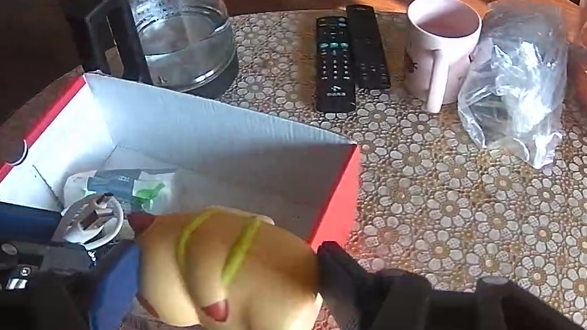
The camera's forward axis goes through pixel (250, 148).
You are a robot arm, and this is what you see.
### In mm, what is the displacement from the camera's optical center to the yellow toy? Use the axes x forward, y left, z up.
[134, 2, -37]

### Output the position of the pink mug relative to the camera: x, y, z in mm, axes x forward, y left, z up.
[473, -243, 140]

